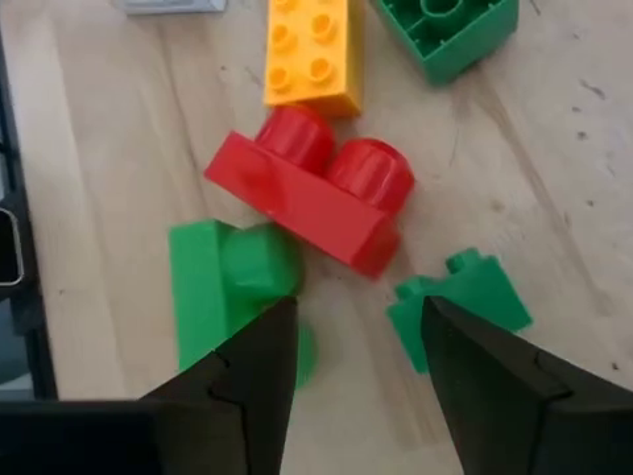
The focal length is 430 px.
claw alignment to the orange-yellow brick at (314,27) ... left 1.2 cm, then up 7.3 cm
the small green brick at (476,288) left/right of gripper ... right
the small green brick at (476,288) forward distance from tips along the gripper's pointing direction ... 0.7 cm
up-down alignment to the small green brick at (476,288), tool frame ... up 0.3 cm
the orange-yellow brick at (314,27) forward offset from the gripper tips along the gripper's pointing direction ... 6.6 cm
